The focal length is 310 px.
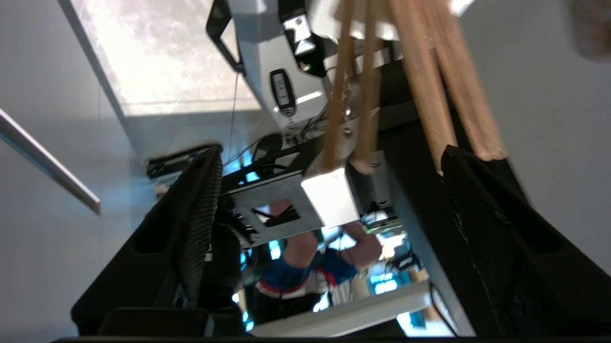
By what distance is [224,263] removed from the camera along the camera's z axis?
36.5 cm

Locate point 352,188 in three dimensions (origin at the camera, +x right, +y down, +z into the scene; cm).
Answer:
(6.0, 1.6, 38.2)

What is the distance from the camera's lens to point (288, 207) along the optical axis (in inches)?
15.79

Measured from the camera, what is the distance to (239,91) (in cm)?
110.5

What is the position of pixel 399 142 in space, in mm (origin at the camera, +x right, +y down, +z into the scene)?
(93, -33, 300)

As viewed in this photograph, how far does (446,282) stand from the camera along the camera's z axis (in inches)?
10.84

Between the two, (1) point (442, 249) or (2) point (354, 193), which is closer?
(1) point (442, 249)

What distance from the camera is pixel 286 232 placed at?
45.2 cm

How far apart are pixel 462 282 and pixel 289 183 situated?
0.200m

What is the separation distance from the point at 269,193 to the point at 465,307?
9.04 inches

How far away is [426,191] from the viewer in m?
0.287

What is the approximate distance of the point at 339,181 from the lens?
14.37 inches

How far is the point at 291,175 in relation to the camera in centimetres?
35.3

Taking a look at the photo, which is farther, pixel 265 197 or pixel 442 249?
pixel 265 197

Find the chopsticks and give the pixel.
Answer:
(429, 90)

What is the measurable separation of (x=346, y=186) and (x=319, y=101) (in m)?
0.439

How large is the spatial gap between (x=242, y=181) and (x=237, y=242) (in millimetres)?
87
